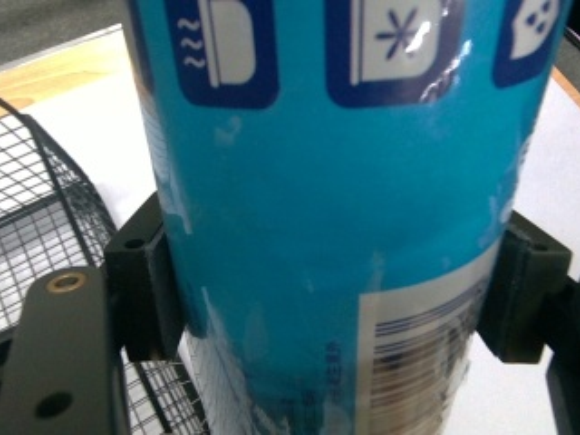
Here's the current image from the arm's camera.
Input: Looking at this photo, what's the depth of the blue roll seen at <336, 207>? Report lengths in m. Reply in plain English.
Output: The blue roll seen at <336, 207> is at a depth of 0.053m.
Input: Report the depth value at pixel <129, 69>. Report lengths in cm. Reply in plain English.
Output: The depth of pixel <129, 69> is 35.7cm.
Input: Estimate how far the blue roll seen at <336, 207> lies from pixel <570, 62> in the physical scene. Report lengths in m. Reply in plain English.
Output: Pixel <570, 62> and the blue roll seen at <336, 207> sit about 1.540m from each other.
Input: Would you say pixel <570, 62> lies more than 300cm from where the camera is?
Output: no
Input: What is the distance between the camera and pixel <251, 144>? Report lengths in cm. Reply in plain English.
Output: Pixel <251, 144> sits 5.1cm from the camera.
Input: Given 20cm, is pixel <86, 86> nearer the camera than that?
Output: no
